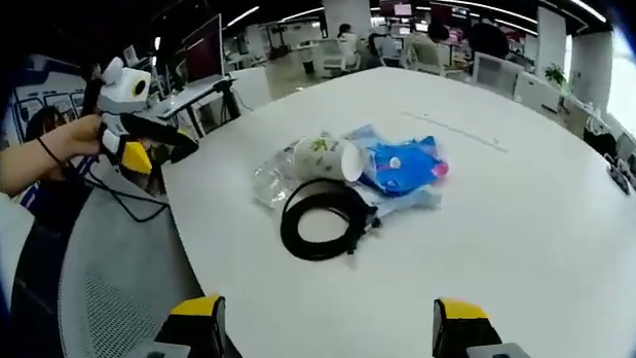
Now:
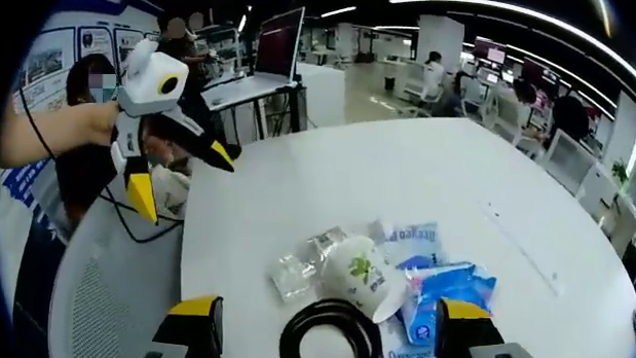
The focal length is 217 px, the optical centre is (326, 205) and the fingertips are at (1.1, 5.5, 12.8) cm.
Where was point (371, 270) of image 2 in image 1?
[327, 142]
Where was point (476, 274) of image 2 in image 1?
[417, 142]
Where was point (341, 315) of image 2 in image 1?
[321, 191]
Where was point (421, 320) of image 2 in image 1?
[387, 176]
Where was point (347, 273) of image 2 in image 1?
[311, 151]
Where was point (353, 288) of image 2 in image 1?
[319, 158]
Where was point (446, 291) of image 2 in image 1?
[395, 151]
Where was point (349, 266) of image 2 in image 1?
[311, 147]
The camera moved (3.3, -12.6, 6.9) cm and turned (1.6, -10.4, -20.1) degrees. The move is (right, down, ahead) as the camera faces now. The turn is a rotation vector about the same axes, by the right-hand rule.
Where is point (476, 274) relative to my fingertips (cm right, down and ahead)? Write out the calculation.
Match in image 1: (417, 142)
Lens distortion: too large to triangulate
Depth ≈ 24.3 cm
Right of the camera ≈ 21.2 cm
Down from the camera ≈ 9.8 cm
From the fingertips = (right, down, depth) − fingertips = (21.2, 9.8, 24.3) − (1.1, 5.5, 12.8) = (20.1, 4.3, 11.5) cm
Would the fingertips close on that exact spot? no
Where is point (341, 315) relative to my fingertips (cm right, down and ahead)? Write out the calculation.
Match in image 1: (321, 191)
Lens distortion: too large to triangulate
Depth ≈ 23.4 cm
Right of the camera ≈ 1.8 cm
Down from the camera ≈ 13.1 cm
From the fingertips = (right, down, depth) − fingertips = (1.8, 13.1, 23.4) − (1.1, 5.5, 12.8) = (0.7, 7.6, 10.6) cm
Would the fingertips close on that exact spot? no
